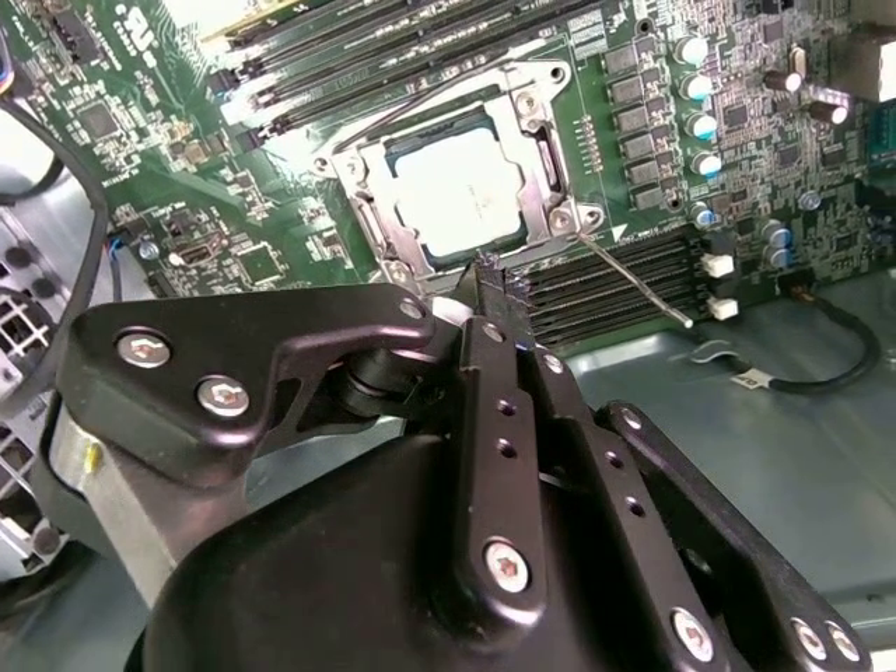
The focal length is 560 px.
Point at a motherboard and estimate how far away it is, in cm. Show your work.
Pixel: (275, 143)
Opposite edges: (100, 175), (867, 175)
Size in pixels = 867 - 100 = 767 px
Physical size: about 30.0 cm
Distance = focal length * physical size / size in pixels = 560 * 30.0 / 767 = 21.9 cm
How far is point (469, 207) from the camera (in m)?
0.215
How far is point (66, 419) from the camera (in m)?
0.071
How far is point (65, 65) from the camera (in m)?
0.201
